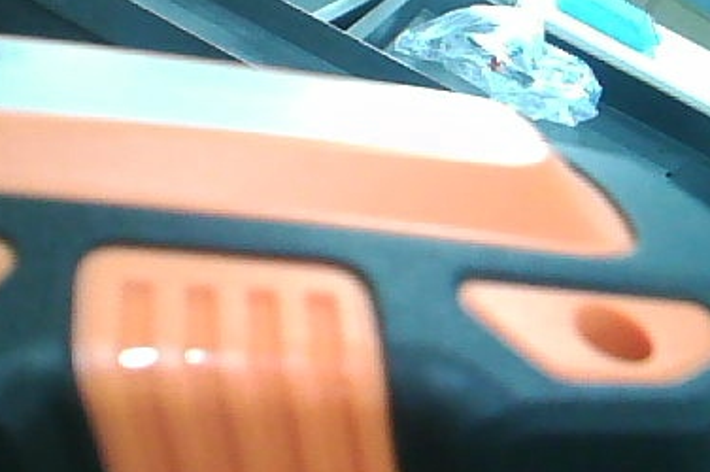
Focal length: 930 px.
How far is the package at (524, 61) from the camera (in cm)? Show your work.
True size ≈ 28.4 cm
Edge pixels: (436, 18), (597, 98)
Size in pixels = √((597 − 436)² + (98 − 18)²) = 180 px
Depth = focal length × true size / size in pixels = 930 × 28.4 / 180 = 146.7 cm
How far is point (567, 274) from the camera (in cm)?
6.7
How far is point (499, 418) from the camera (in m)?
0.057
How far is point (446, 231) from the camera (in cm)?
7.0
